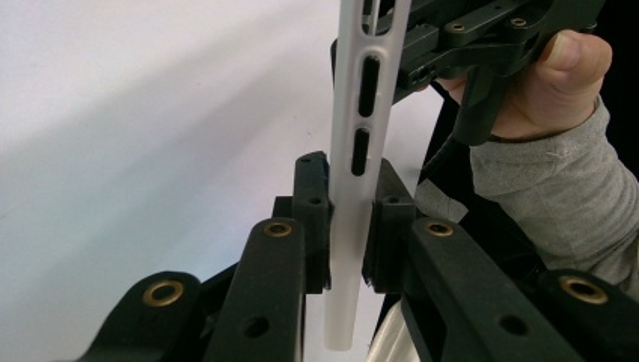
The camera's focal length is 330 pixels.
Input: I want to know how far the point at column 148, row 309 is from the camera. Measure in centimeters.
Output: 5.5
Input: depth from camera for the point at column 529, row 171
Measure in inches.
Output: 10.2
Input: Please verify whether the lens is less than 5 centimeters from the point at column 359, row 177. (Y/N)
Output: N
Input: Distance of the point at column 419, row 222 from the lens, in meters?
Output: 0.079
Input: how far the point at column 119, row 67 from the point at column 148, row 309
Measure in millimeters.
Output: 206
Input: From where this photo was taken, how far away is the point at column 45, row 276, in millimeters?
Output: 139
